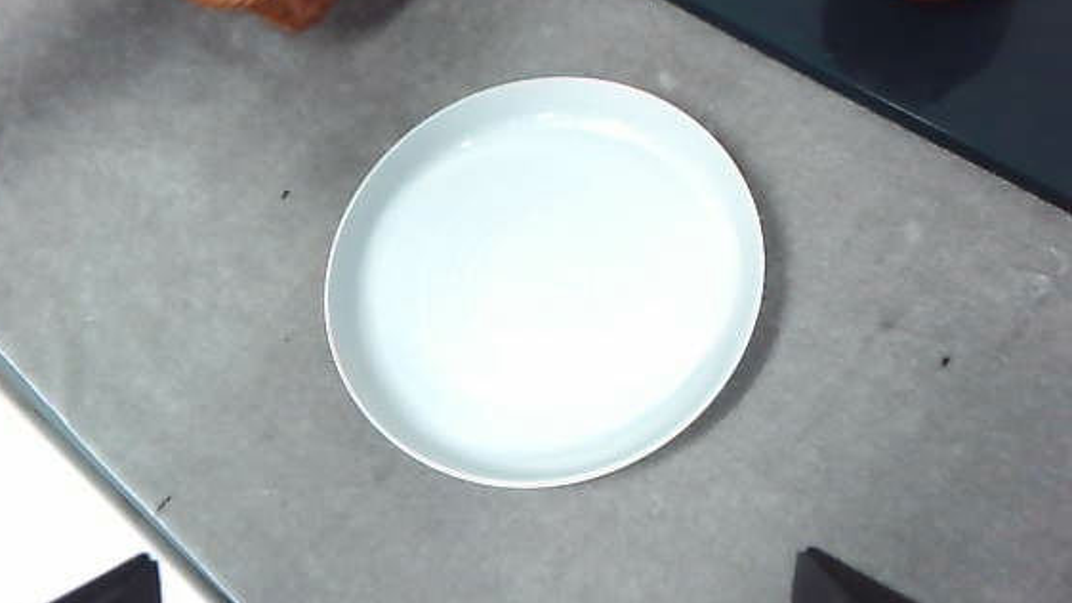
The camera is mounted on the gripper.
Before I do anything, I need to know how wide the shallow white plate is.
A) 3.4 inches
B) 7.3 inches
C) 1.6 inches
B) 7.3 inches
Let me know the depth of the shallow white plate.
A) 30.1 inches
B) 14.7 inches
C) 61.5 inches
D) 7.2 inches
B) 14.7 inches
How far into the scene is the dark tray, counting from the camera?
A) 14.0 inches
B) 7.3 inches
A) 14.0 inches
